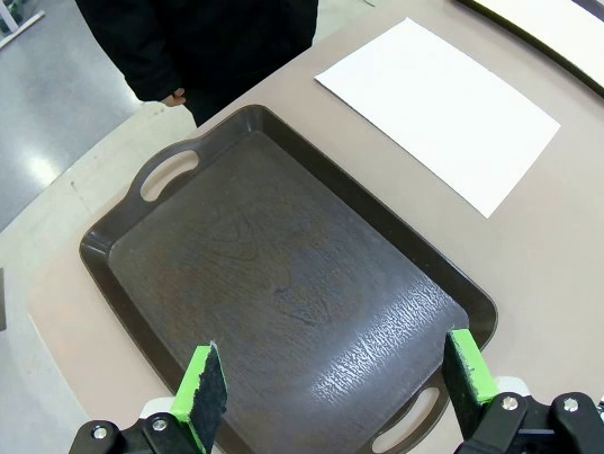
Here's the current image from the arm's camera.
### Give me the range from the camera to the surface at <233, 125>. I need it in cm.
around 47.5 centimetres

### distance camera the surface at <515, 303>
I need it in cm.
around 37.9 centimetres

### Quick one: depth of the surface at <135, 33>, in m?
around 0.522 metres

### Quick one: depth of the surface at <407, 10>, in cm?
around 57.8 centimetres

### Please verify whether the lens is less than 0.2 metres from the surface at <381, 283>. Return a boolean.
false

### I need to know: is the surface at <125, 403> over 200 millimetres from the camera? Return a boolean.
true

